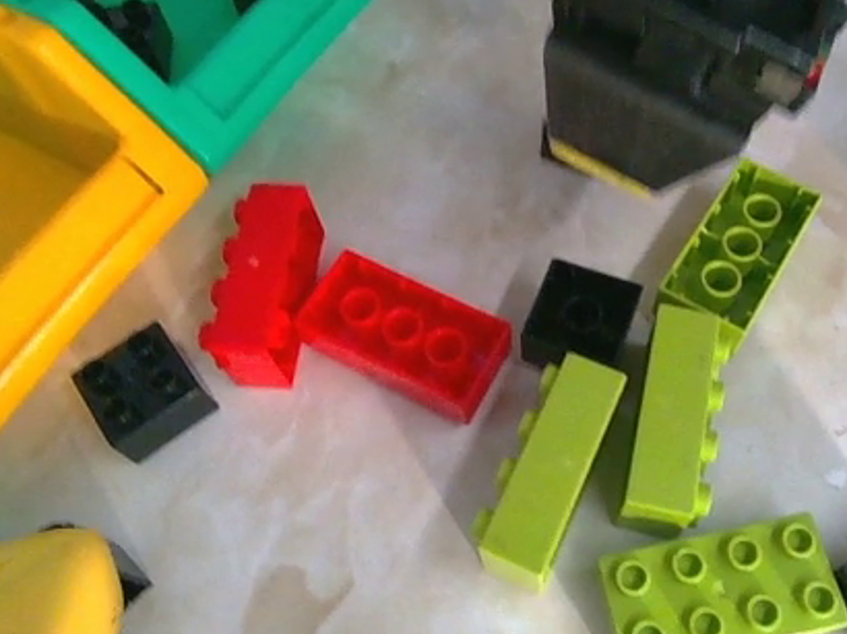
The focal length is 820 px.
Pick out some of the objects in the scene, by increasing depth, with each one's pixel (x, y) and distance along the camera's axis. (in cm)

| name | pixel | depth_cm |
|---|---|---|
| lime green toy brick | [519, 540] | 21.9 |
| lime green toy brick | [676, 440] | 23.2 |
| black toy brick | [141, 393] | 25.6 |
| red toy brick | [424, 343] | 26.3 |
| black toy brick | [587, 312] | 26.3 |
| red toy brick | [271, 261] | 26.5 |
| lime green toy brick | [738, 252] | 28.1 |

